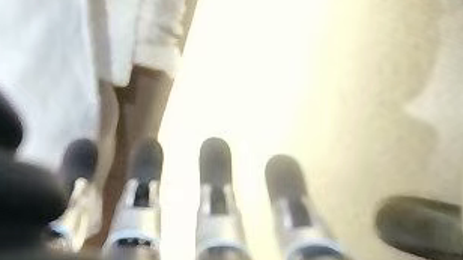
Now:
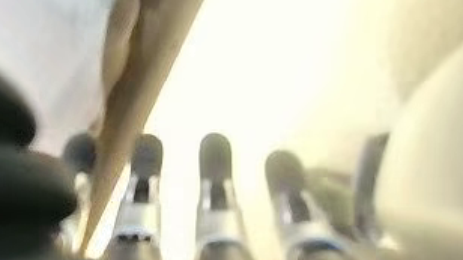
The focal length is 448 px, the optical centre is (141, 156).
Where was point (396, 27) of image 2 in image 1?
[351, 68]
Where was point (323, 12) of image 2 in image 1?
[284, 61]
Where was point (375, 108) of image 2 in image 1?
[343, 144]
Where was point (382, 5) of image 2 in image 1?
[336, 48]
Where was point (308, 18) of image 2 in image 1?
[272, 68]
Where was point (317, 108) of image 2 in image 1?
[292, 150]
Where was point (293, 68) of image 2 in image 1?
[265, 116]
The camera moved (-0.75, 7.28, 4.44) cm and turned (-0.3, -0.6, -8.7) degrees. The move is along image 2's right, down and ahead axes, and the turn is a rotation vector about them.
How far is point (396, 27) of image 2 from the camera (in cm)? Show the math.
Same point in image 1: (351, 68)
Lens distortion: small
Corrected for the turn = (351, 68) rotated by (0.3, 0.6, 8.7) degrees = (368, 98)
Disparity in y = 98 - 27 = 71 px
Pixels from centre = 98 - 156 = -58 px
Depth = (focal length * move down - pixels from centre * move ahead) / disparity = (448 * 7.28 - (-58) * 4.44) / 71 = (3261.44 - (-257.52)) / 71 = 3518.96 / 71 = 49.6 cm
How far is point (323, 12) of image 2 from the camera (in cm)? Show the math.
Same point in image 1: (284, 61)
Lens distortion: small
Corrected for the turn = (284, 61) rotated by (0.3, 0.6, 8.7) degrees = (302, 81)
Disparity in y = 81 - 12 = 69 px
Pixels from centre = 81 - 156 = -75 px
Depth = (focal length * move down - pixels from centre * move ahead) / disparity = (448 * 7.28 - (-75) * 4.44) / 69 = (3261.44 - (-333)) / 69 = 3594.44 / 69 = 52.1 cm
